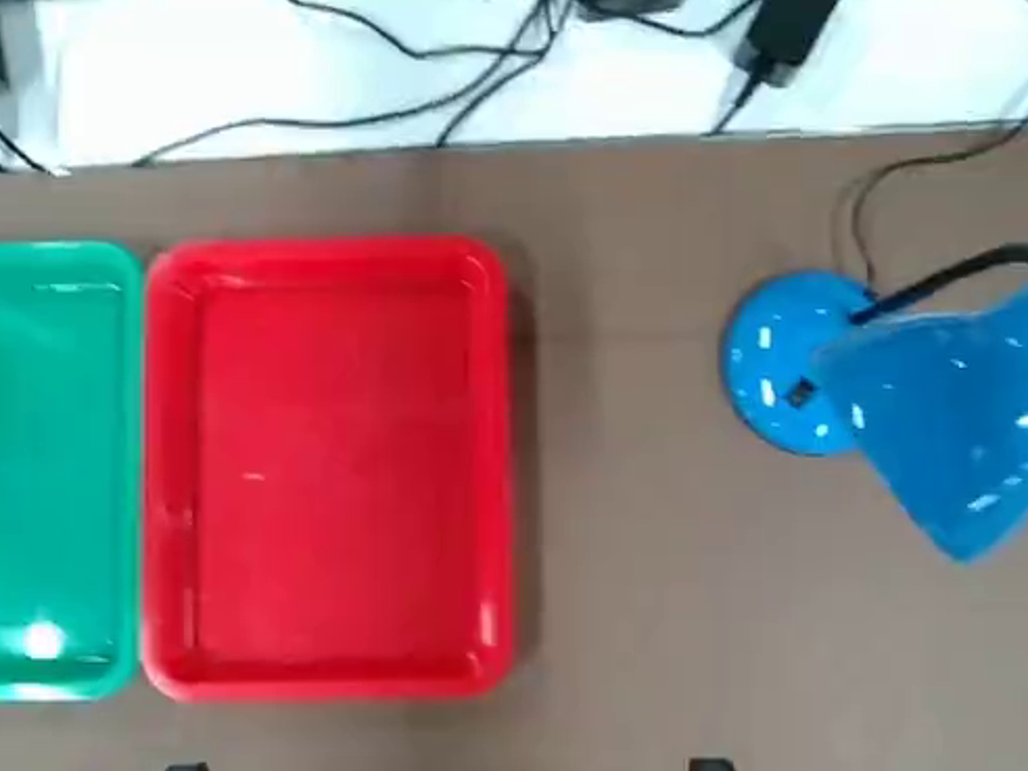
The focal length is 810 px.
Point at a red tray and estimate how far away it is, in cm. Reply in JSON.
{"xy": [329, 535], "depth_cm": 60.3}
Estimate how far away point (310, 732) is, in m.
0.59
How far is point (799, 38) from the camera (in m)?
0.60
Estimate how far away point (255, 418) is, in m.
0.61
